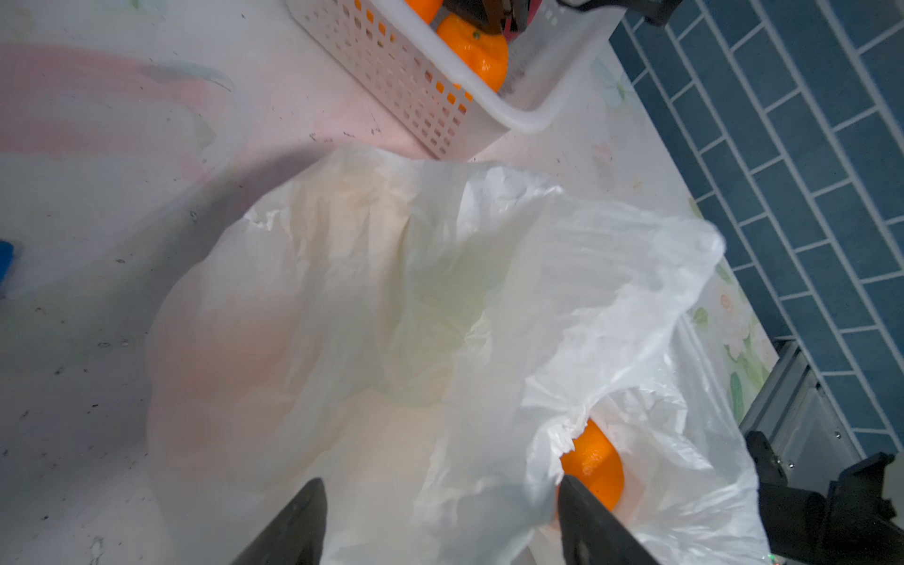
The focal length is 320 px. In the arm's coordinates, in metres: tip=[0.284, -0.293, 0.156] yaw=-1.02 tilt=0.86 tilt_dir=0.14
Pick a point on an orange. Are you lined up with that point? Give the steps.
Orange: at (594, 462)
Going straight down, the gripper lands at: (355, 439)
Gap right in the picture ~ 0.148 m
Gap up in the picture ~ -0.013 m
Picture right, in the arm's axes = (cos(yaw), sin(yaw)) = (cos(-1.02), sin(-1.02)) = (0.523, -0.852)
Picture up, in the arm's axes = (-sin(yaw), cos(yaw)) = (0.852, 0.523)
Move = gap right * picture right + gap up * picture up = 0.148 * (0.523, -0.852) + (-0.013) * (0.852, 0.523) = (0.066, -0.133) m
Target = tip + move = (0.284, -0.293) + (0.066, -0.133) = (0.350, -0.426) m
Distance to move = sqrt(0.066**2 + (-0.133)**2) = 0.148 m
Lined up (within 0.02 m)? 0.148 >= 0.02, so no
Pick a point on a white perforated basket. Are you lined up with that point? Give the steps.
White perforated basket: at (375, 34)
Going straight down, the gripper lands at: (355, 439)
Gap right in the picture ~ -0.019 m, ignoring height (the point only appears right of the landing spot because of the viewpoint)
Gap up in the picture ~ 0.258 m
Picture right, in the arm's axes = (cos(yaw), sin(yaw)) = (cos(-1.02), sin(-1.02)) = (0.523, -0.852)
Picture up, in the arm's axes = (-sin(yaw), cos(yaw)) = (0.852, 0.523)
Move = gap right * picture right + gap up * picture up = -0.019 * (0.523, -0.852) + 0.258 * (0.852, 0.523) = (0.210, 0.151) m
Target = tip + move = (0.284, -0.293) + (0.210, 0.151) = (0.494, -0.142) m
Distance to move = sqrt(0.210**2 + 0.151**2) = 0.259 m
Lined up (within 0.02 m)? 0.259 >= 0.02, so no
